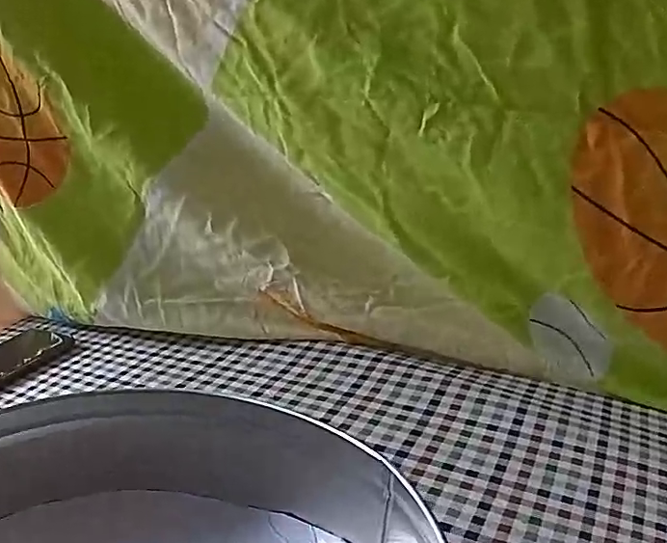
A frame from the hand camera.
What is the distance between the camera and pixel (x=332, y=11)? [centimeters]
Roughly 34.6 centimeters.
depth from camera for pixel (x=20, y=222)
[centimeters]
Roughly 47.5 centimeters.
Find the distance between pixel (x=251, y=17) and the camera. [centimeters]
Roughly 36.5 centimeters.
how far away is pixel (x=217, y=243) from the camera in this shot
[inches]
Roughly 17.6 inches.
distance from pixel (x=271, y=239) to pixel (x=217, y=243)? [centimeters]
Roughly 4.4 centimeters.
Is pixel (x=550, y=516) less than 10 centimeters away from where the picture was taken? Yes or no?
No.
